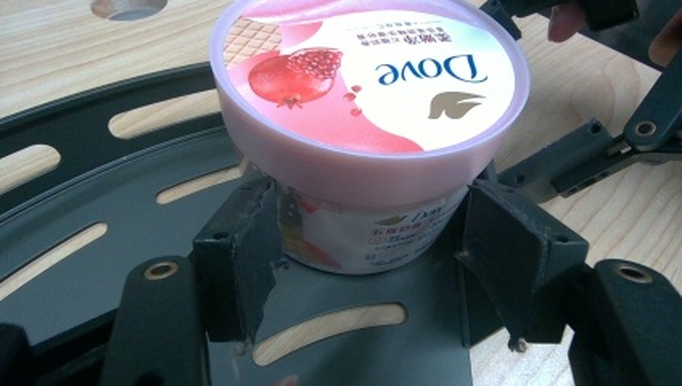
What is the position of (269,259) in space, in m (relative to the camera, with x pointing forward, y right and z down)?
(0.089, -0.018, 0.017)

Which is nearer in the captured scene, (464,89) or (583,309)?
(583,309)

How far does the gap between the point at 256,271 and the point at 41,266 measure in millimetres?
107

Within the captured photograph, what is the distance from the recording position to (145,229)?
0.143m

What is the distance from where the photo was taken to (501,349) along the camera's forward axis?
12.8 centimetres

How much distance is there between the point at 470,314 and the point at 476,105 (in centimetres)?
7.8

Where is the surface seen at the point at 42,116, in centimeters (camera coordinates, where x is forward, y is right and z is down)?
(12.6, -10.9, -2.8)

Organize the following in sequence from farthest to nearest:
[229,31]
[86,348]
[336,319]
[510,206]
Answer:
[336,319] → [229,31] → [510,206] → [86,348]

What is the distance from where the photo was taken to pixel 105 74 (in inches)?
7.85

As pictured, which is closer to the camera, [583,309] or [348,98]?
[583,309]

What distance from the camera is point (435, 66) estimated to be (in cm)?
10.4

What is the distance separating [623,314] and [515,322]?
27mm

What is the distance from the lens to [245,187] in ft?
0.297

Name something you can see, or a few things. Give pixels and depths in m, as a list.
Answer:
- dark slotted tray (73,266): 0.132 m
- pink Dove tub (362,121): 0.088 m

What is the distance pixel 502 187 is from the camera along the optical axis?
0.302 feet

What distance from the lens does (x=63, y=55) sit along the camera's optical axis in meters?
0.206

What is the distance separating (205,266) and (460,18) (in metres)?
0.114

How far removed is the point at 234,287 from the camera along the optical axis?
0.070 metres
